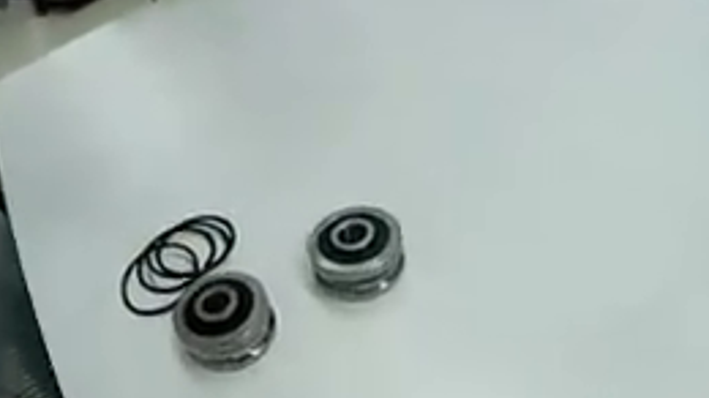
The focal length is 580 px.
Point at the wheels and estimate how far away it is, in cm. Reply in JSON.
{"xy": [222, 320], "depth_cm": 22.5}
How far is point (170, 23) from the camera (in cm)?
59.9
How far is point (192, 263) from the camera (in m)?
0.287
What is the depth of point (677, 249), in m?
0.214
